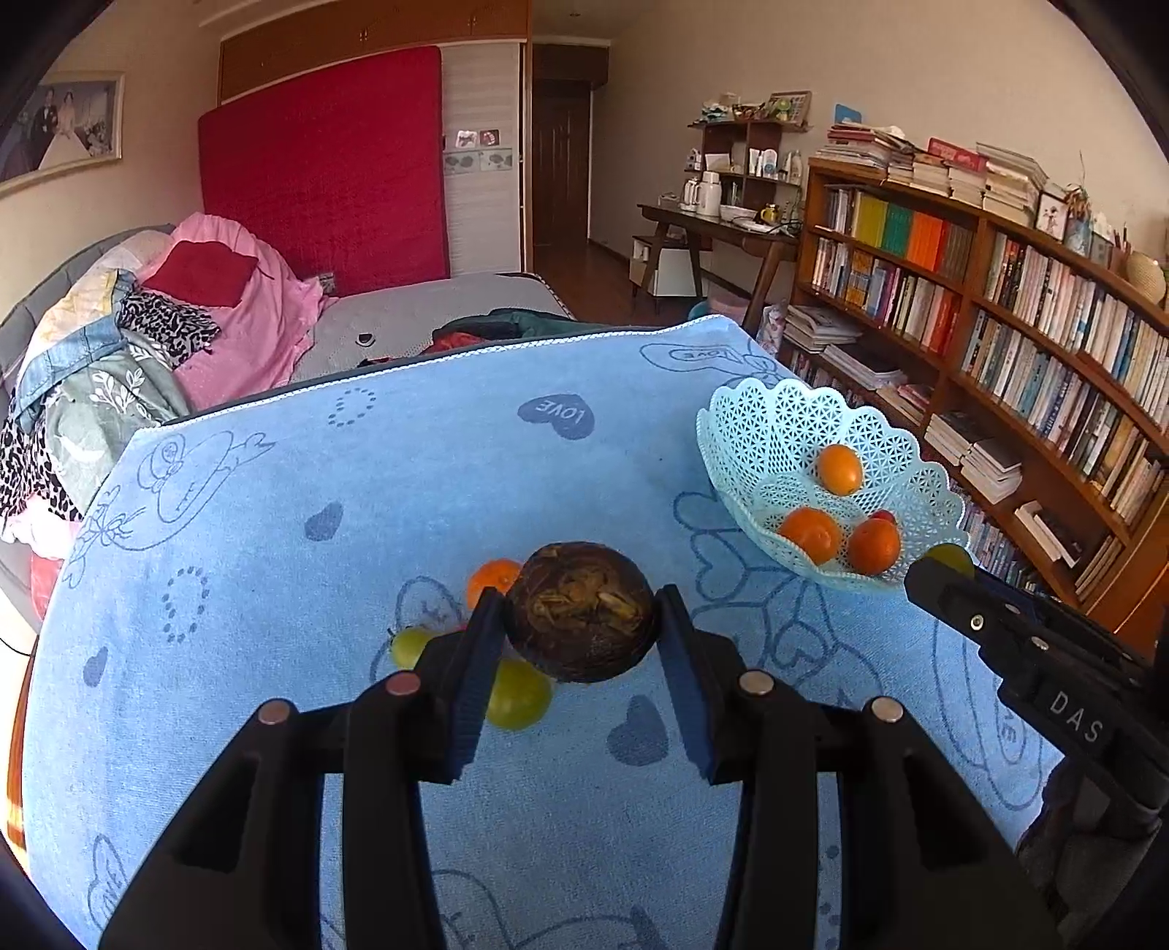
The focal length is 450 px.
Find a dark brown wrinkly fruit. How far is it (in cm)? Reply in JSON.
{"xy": [582, 601], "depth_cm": 10.8}
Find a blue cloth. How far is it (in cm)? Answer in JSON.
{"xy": [249, 555], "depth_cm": 25.2}
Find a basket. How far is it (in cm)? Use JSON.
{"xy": [760, 440], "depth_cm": 34.1}
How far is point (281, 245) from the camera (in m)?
2.179
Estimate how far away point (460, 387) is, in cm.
43.2
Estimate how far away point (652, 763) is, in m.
0.183
